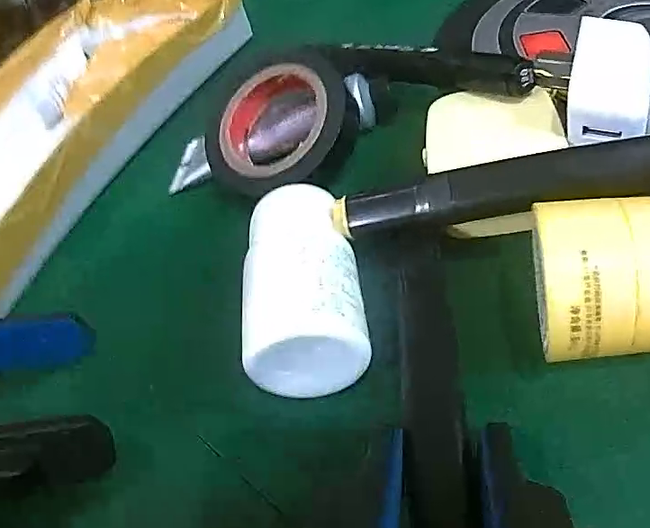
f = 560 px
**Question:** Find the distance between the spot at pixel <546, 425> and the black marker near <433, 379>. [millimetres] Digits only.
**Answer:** 33

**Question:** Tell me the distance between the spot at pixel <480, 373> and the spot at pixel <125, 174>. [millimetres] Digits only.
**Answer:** 210

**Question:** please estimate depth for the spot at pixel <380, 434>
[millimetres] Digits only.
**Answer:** 106

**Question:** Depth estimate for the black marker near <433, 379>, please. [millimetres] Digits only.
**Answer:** 119

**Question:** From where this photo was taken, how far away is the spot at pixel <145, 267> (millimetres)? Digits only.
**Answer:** 215

